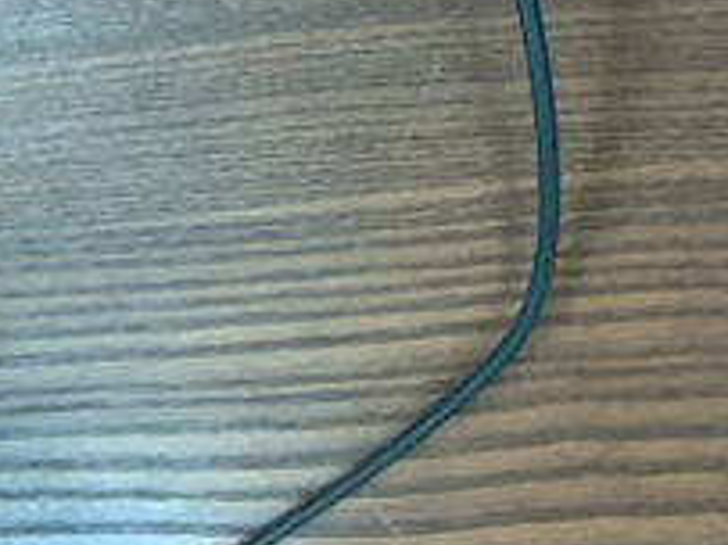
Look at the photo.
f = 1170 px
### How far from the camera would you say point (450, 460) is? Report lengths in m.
around 0.249 metres

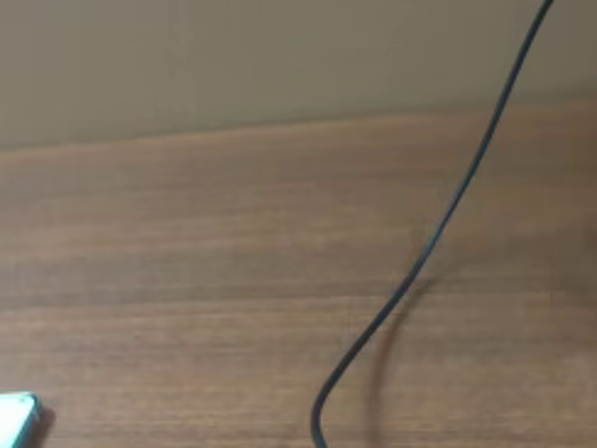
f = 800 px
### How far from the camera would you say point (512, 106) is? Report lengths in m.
around 0.598 metres

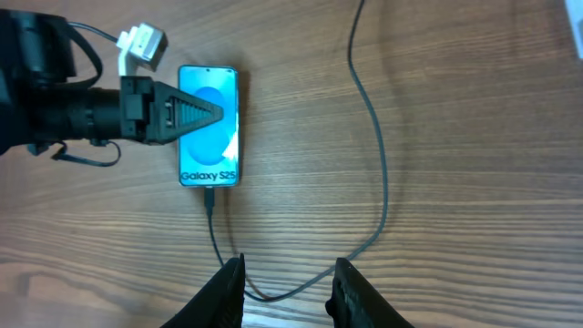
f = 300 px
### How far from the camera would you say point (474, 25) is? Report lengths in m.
around 0.277 metres

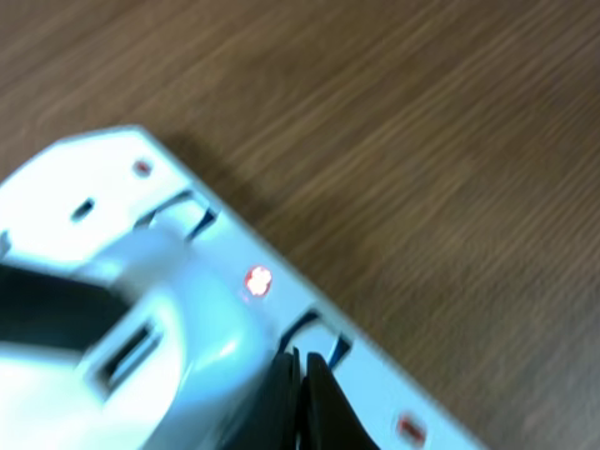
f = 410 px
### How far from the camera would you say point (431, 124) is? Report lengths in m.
around 0.149 metres

